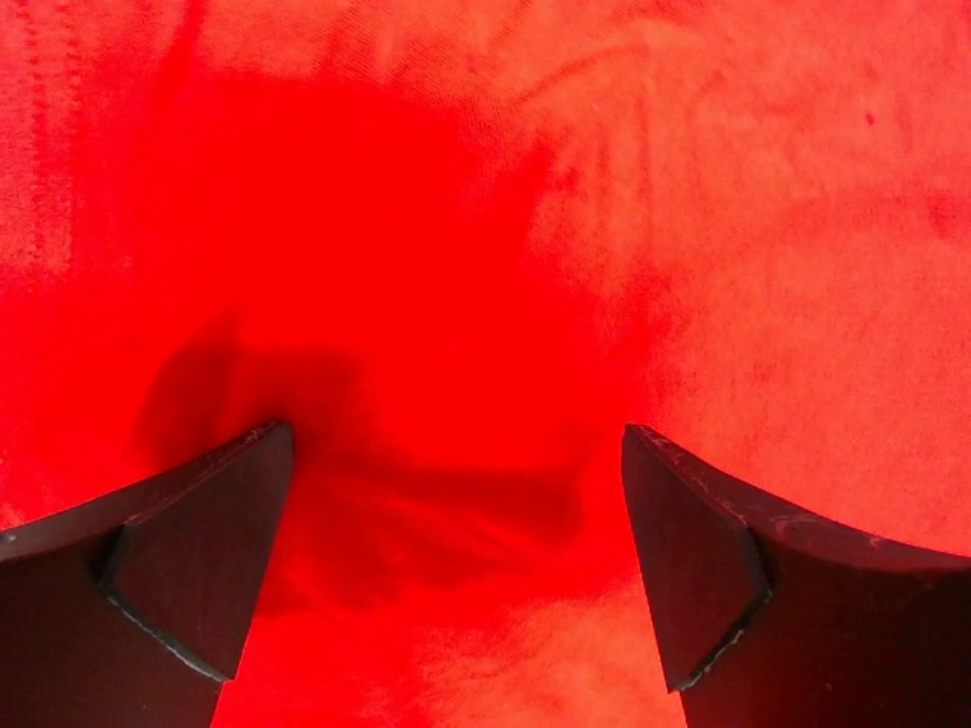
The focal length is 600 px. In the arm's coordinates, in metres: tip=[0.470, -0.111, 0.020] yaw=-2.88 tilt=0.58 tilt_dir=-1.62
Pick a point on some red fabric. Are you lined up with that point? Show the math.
Red fabric: at (452, 235)
Spot straight below the gripper: (450, 430)
Gap right in the image ≈ 0.002 m
Gap up in the image ≈ 0.049 m
Image right, in the arm's axes = (cos(yaw), sin(yaw)) = (cos(-2.88), sin(-2.88)) = (-0.966, -0.259)
Image up, in the arm's axes = (-sin(yaw), cos(yaw)) = (0.259, -0.966)
Move = gap right · image right + gap up · image up = 0.002 · (-0.966, -0.259) + 0.049 · (0.259, -0.966) = (0.011, -0.048) m
Target = tip + move = (0.470, -0.111) + (0.011, -0.048) = (0.481, -0.159) m
Distance to move = √(0.011² + (-0.048)²) = 0.049 m
Lined up (within 0.02 m)? 0.049 ≥ 0.02, so no
